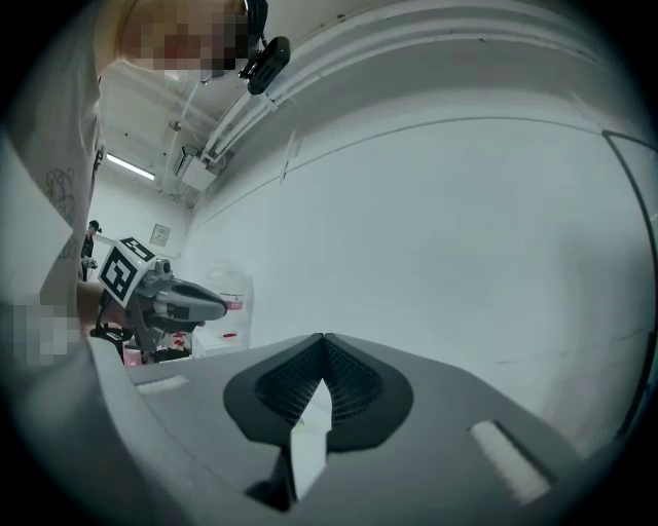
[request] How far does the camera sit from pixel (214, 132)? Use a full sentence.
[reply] In camera coordinates, pixel (214, 132) has a depth of 1.16 metres.
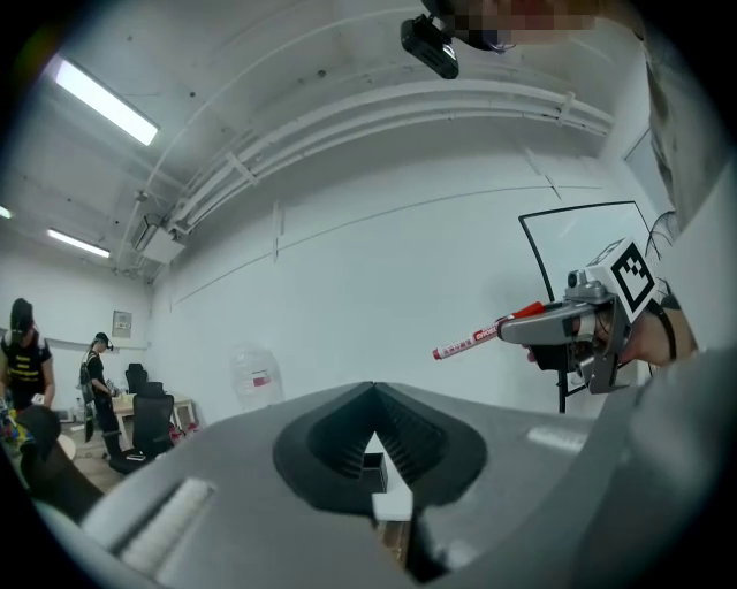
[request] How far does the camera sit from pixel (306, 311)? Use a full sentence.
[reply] In camera coordinates, pixel (306, 311) has a depth of 1.18 metres.
